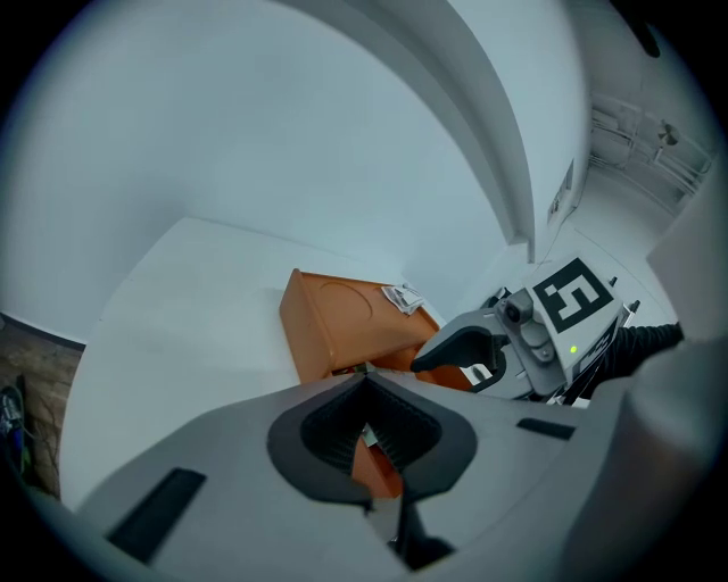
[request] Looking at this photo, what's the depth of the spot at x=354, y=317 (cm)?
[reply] 22.3 cm
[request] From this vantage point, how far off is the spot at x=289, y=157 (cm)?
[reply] 33.6 cm
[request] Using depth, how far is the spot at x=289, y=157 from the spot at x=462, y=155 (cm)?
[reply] 61.1 cm
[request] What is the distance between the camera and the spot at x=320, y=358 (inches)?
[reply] 6.3 in
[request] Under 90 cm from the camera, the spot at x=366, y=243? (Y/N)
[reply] Y
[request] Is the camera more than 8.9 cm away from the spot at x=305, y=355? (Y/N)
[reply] Y
